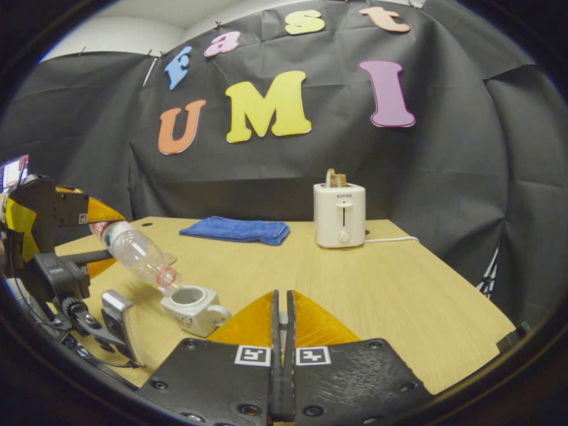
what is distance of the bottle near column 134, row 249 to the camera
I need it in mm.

207 millimeters.

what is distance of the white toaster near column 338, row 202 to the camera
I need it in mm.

476 millimeters.

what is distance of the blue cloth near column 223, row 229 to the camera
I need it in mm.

661 millimeters.

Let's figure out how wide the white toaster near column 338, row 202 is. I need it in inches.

5.0 inches.

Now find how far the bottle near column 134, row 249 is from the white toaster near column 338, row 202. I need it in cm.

42.5 centimeters.

